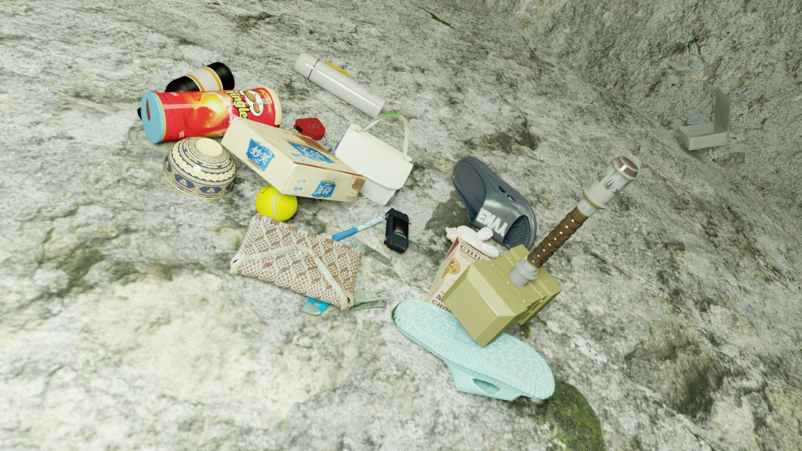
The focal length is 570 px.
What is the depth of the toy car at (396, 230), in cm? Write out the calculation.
Edges: (397, 210), (395, 251)
Real span parallel to the image plane ≈ 7.5 cm
Apparent span = sqrt((397 - 395)^2 + (251 - 210)^2) = 41 px
Distance from the camera = focal length * real span / apparent span = 570 * 7.5 / 41 = 104.3 cm
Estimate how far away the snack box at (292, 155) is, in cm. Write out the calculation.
Edges: (237, 117), (352, 202)
Real span parallel to the image plane ≈ 24.1 cm
Apparent span = sqrt((352 - 237)^2 + (202 - 117)^2) = 143 px
Distance from the camera = focal length * real span / apparent span = 570 * 24.1 / 143 = 96.1 cm
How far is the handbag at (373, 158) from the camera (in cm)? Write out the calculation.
Edges: (382, 113), (382, 205)
Real span parallel to the image plane ≈ 17.2 cm
Apparent span = 205 - 113 = 92 px
Distance from the camera = focal length * real span / apparent span = 570 * 17.2 / 92 = 106.6 cm
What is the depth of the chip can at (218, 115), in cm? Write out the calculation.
Edges: (140, 117), (282, 112)
Real span parallel to the image plane ≈ 24.0 cm
Apparent span = sqrt((282 - 140)^2 + (117 - 112)^2) = 142 px
Distance from the camera = focal length * real span / apparent span = 570 * 24.0 / 142 = 96.3 cm
